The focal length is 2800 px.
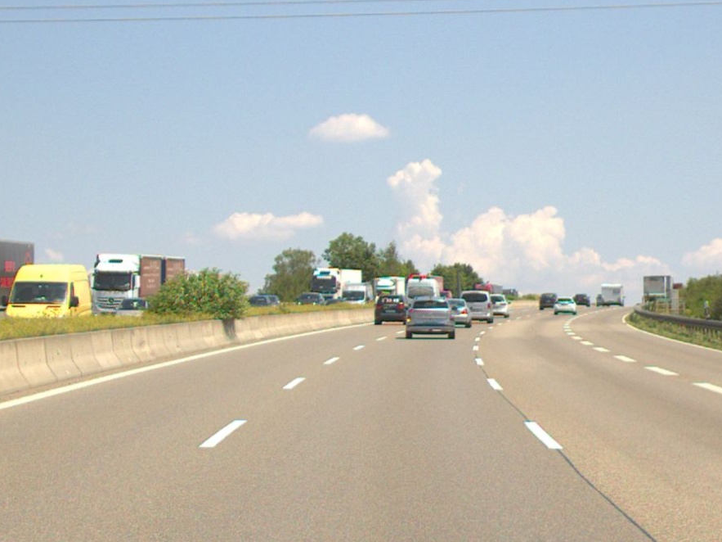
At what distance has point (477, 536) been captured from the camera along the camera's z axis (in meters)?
18.3

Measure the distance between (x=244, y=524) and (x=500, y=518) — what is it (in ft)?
6.00

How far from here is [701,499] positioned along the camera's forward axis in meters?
21.9

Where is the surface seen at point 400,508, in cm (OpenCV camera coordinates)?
(28, 171, 2027)

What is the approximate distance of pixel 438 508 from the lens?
20.3 meters

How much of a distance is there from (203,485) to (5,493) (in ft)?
6.35

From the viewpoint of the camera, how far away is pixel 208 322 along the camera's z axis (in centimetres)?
7552

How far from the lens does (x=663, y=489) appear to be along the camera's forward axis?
2303cm

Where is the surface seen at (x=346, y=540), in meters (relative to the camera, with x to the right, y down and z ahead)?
(-0.09, 1.69, 17.69)

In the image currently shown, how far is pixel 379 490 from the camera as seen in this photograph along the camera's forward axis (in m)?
22.3

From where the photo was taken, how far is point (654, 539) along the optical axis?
59.3 ft

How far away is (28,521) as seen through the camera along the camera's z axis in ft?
61.9

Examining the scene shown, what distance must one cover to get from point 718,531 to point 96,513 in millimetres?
4410

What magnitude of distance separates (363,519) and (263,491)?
9.86 ft

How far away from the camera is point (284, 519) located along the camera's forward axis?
759 inches

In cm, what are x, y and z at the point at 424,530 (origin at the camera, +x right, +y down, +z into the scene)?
(42, 172, 1859)

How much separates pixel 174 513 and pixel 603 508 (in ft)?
10.7

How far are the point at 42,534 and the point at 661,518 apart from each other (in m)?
4.46
